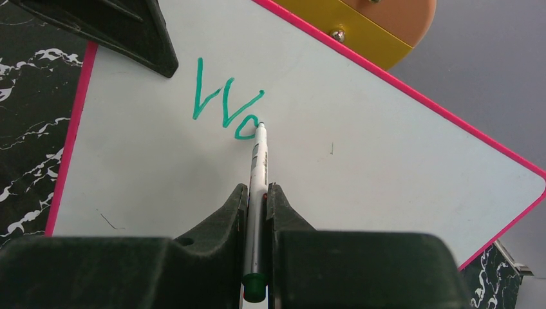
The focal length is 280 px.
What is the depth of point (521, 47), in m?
0.449
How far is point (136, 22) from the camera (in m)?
0.158
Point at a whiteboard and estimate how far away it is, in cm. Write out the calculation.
Location: (380, 167)
Endpoints: (82, 112), (493, 142)
Span in pixels = √((493 − 82)² + (142 − 112)²) = 412 px
True span ≈ 33.0 cm
Distance from the camera = focal length × true span / span in pixels = 280 × 33.0 / 412 = 22.4 cm
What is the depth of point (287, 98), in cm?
20.3
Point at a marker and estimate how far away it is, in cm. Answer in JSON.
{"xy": [258, 188], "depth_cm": 13.7}
